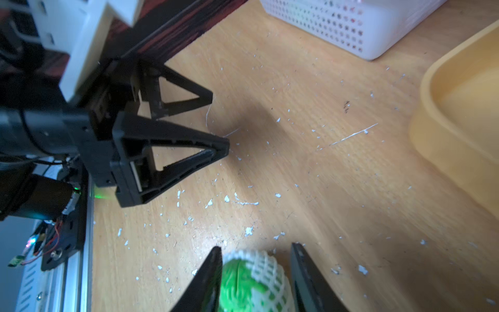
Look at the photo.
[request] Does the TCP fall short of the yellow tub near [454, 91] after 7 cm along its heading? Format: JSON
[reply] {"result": true}
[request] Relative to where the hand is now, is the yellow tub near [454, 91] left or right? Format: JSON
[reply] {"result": "right"}
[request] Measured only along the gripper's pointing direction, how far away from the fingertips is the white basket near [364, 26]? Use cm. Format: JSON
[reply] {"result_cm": 19.2}
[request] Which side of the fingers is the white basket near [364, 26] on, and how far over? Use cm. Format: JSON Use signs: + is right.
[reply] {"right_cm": 13.4}
